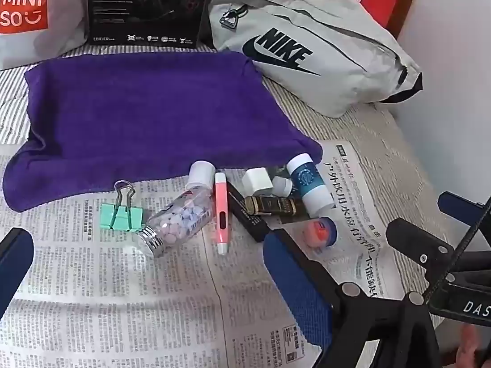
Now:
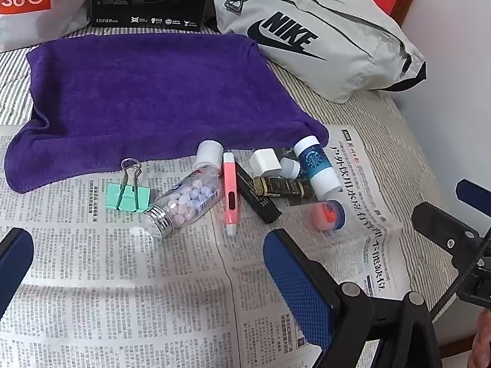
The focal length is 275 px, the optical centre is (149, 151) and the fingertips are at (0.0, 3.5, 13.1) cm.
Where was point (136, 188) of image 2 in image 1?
[129, 209]
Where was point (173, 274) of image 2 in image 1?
[164, 291]
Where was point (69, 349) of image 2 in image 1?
[64, 361]
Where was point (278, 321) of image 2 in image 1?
[267, 337]
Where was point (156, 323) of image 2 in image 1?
[147, 338]
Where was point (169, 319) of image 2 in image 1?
[159, 335]
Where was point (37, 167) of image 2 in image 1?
[34, 186]
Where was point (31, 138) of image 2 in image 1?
[29, 159]
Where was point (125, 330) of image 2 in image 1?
[117, 344]
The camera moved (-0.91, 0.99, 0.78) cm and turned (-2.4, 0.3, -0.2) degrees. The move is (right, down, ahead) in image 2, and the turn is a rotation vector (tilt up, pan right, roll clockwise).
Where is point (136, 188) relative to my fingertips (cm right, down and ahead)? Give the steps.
Match in image 1: (129, 209)
Lens distortion: small
With the camera's turn undone = (129, 209) rotated by (2.4, -0.3, 0.2) degrees = (128, 197)
Parallax in y = 197 − 188 = 9 px, too small to triangulate
Estimated depth ≈ 26.2 cm
Right of the camera = (x − centre x) × depth ÷ focal length = (136 − 149) × 26.2 ÷ 275 = -1.2 cm
Down from the camera = (y − centre y) × depth ÷ focal length = (188 − 151) × 26.2 ÷ 275 = 3.5 cm
From the fingertips = (right, down, depth) − fingertips = (-1.2, 3.5, 26.2) − (0.0, 3.5, 13.1) = (-1.2, 0.0, 13.1) cm
Between the fingers? no
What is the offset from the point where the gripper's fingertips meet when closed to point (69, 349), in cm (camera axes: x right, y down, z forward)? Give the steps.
Match in image 1: (64, 361)
Lens distortion: too large to triangulate
Estimated depth ≈ 17.2 cm
Right of the camera ≈ -6.4 cm
Down from the camera ≈ 15.8 cm
From the fingertips = (right, down, depth) − fingertips = (-6.4, 15.8, 17.2) − (0.0, 3.5, 13.1) = (-6.4, 12.3, 4.1) cm
Between the fingers? no
